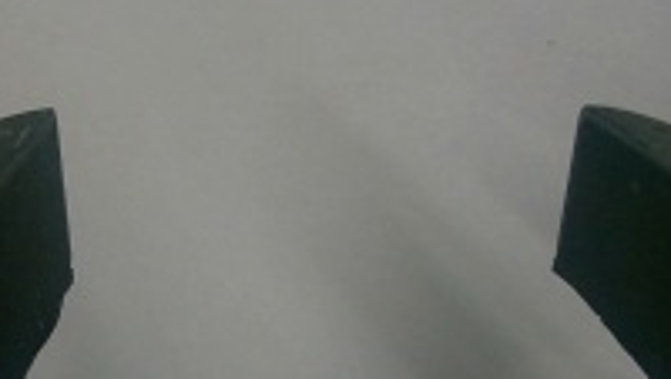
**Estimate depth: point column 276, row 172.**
169 millimeters

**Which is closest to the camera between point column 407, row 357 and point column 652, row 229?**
point column 652, row 229

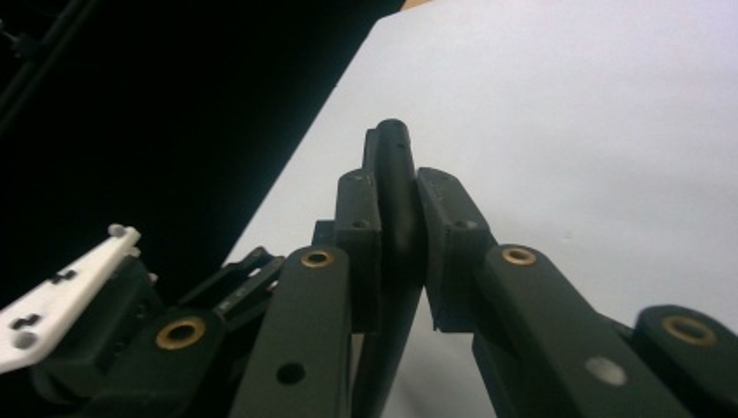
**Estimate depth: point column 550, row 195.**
234 millimeters

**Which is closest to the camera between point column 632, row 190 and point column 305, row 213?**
point column 632, row 190

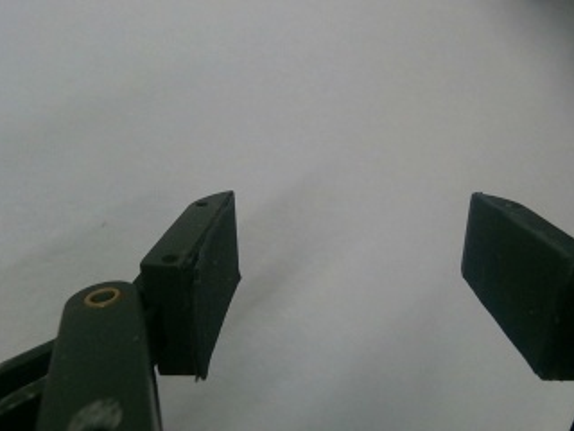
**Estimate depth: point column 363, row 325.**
153 millimeters

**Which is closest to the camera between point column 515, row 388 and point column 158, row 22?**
point column 515, row 388

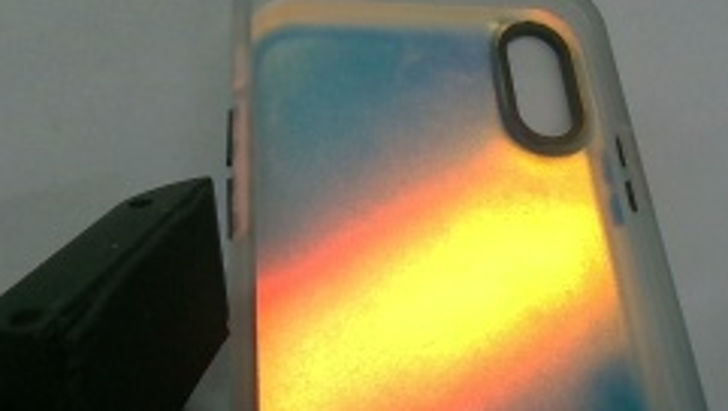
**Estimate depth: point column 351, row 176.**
110 millimeters

